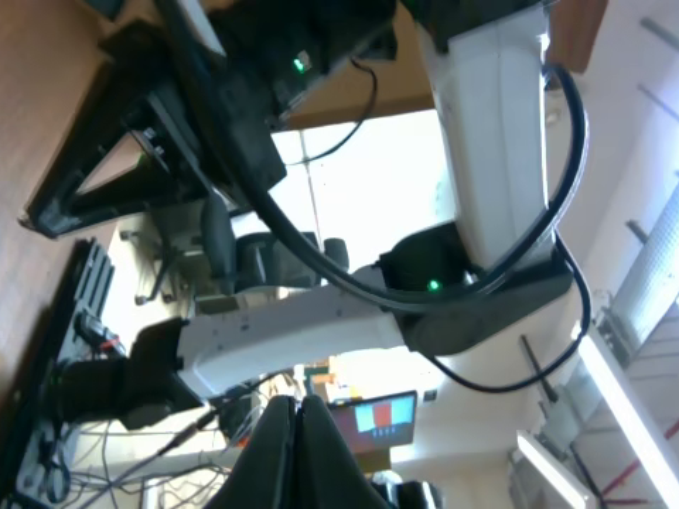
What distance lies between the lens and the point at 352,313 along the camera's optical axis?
38.1cm

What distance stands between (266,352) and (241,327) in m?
0.04

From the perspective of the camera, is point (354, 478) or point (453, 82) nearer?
point (354, 478)

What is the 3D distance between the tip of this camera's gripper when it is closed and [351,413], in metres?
1.46

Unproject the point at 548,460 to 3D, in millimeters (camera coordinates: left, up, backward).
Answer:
(-1205, -1196, -2749)

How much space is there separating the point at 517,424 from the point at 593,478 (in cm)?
79.7

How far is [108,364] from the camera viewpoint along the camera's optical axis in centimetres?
42.8

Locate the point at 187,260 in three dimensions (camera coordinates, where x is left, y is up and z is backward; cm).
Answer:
(89.4, -3.7, -263.3)

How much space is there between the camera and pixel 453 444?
371.8cm

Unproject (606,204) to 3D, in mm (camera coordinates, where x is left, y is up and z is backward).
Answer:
(-1416, 268, -2555)

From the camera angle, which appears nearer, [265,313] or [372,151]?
[265,313]

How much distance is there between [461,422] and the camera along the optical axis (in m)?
3.59

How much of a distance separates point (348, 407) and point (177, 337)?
3.729 ft

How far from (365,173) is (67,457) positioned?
2271 mm

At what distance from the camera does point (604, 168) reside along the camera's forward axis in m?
2.42

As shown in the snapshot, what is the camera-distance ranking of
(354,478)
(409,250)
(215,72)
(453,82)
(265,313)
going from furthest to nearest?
(265,313) → (409,250) → (453,82) → (215,72) → (354,478)

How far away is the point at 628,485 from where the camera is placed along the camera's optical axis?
260.4cm

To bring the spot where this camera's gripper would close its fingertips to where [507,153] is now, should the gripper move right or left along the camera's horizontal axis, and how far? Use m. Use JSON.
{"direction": "right", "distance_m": 0.106}

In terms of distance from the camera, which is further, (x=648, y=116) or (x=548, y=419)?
(x=548, y=419)

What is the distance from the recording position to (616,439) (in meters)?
2.63

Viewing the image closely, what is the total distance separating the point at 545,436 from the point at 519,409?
41.2 cm

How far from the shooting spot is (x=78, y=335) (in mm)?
470

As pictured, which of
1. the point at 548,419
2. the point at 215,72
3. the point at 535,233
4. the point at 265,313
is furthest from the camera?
the point at 548,419

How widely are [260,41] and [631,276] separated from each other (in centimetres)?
262.6

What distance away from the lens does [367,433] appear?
1526 millimetres

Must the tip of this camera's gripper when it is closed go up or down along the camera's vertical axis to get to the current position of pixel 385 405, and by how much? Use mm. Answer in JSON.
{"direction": "down", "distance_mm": 449}

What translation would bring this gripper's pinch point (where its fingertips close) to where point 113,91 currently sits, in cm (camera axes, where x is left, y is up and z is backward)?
(8.8, 10.3, -9.3)
